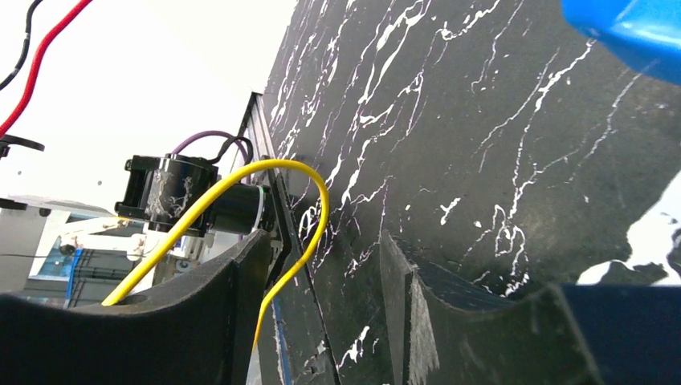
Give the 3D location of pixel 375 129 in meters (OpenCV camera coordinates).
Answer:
(0.024, -0.047, 0.248)

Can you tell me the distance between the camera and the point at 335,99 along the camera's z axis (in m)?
0.323

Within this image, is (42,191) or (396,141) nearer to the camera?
(396,141)

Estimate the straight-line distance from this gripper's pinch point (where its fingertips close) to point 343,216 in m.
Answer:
0.113

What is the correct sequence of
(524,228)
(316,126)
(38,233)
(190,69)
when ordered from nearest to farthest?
(524,228), (316,126), (190,69), (38,233)

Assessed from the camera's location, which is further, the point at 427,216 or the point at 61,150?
the point at 61,150

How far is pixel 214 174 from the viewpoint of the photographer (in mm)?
382

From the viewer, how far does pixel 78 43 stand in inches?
20.97

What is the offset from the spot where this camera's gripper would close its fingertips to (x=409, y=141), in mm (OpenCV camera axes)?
(49, -50, 60)

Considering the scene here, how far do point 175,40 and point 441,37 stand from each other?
0.518m

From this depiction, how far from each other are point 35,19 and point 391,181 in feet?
1.988

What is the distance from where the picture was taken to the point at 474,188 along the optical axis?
159mm

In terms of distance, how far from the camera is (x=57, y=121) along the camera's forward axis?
584 millimetres

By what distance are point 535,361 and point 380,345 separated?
16.9 centimetres

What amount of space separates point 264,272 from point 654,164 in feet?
0.428

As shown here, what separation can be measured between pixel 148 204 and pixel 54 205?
17.2 centimetres

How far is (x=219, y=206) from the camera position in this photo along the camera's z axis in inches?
15.05

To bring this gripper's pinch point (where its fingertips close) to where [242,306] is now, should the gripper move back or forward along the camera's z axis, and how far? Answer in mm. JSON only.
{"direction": "back", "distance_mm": 49}

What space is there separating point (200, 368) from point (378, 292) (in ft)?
0.475

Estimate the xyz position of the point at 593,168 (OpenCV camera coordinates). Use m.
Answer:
(0.085, -0.009, 0.116)

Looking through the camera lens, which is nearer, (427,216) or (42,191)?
(427,216)

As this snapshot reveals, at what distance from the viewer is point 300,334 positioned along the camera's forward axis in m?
0.286

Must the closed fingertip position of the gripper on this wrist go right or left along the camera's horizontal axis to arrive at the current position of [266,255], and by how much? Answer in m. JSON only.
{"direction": "left", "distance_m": 0.021}

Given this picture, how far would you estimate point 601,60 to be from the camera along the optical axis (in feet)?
0.397

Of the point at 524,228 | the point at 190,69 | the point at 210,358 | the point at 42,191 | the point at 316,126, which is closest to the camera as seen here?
the point at 210,358

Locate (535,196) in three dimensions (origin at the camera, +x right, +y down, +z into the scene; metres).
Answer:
(0.074, 0.000, 0.132)

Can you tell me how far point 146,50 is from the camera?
56.4cm
